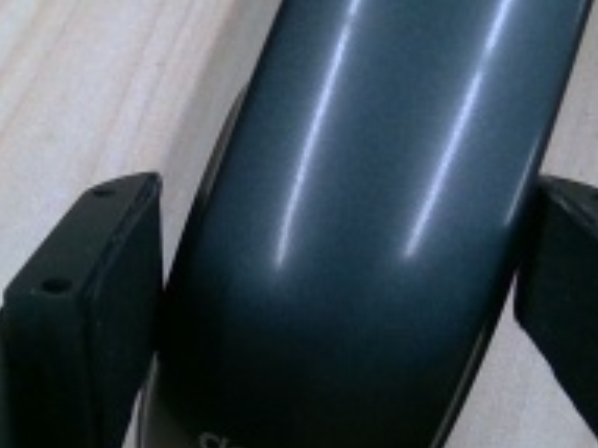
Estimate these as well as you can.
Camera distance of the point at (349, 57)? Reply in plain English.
Measured from the camera, the point at (349, 57) is 9.0 centimetres away.
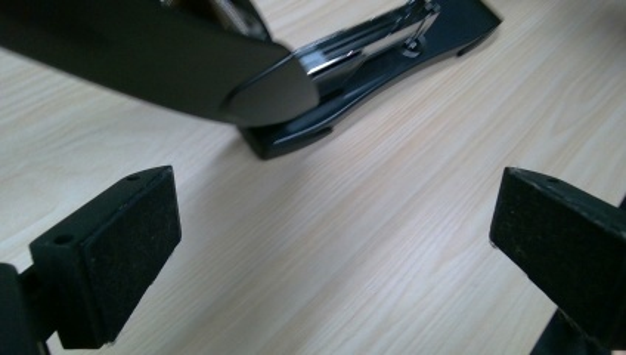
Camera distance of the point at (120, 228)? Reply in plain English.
Measured from the camera, the point at (120, 228) is 6.8 centimetres away.
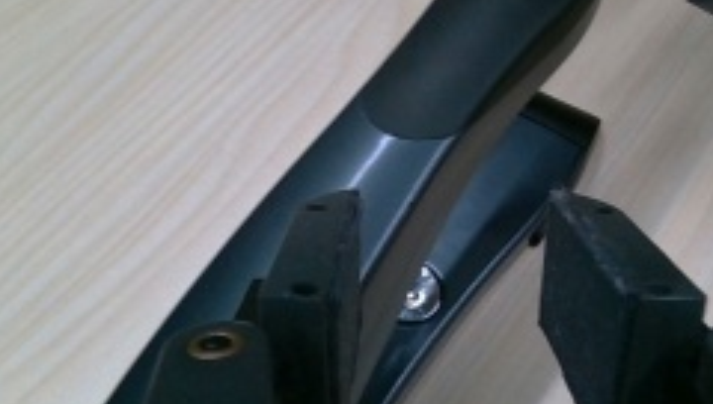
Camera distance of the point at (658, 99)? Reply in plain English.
Measured from the camera, the point at (658, 99) is 25.6 centimetres away.
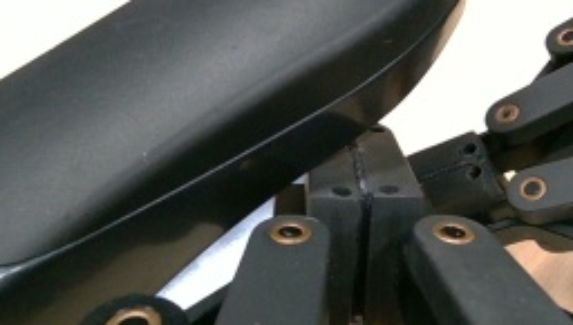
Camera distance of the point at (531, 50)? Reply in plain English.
Measured from the camera, the point at (531, 50) is 20.9 centimetres away.
